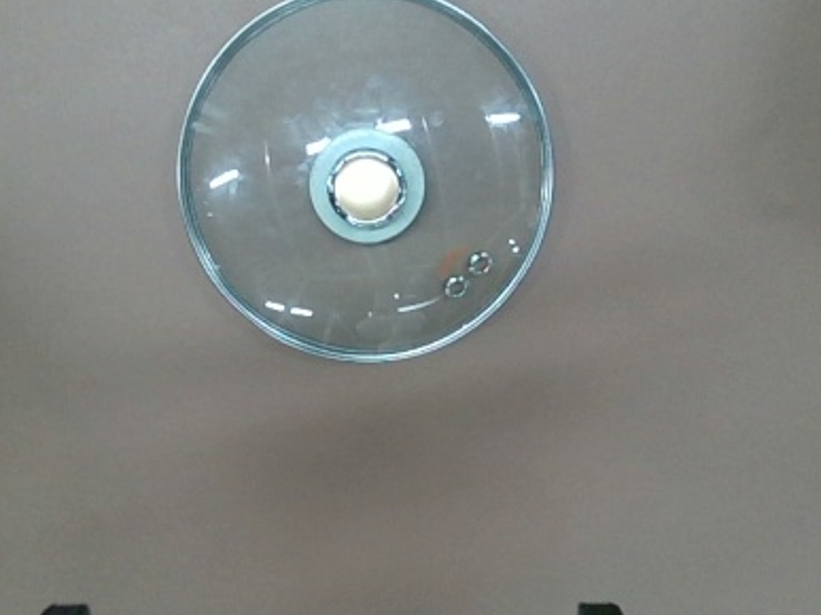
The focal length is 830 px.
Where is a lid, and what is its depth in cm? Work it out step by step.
Pixel: (365, 149)
Endpoints: (179, 172), (550, 172)
Size in the image = 550 - 179 = 371 px
Real size: about 24.2 cm
Distance from the camera = focal length * real size / size in the image = 830 * 24.2 / 371 = 54.1 cm
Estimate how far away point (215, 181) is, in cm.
53.5
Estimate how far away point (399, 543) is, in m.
0.593
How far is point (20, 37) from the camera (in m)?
0.514
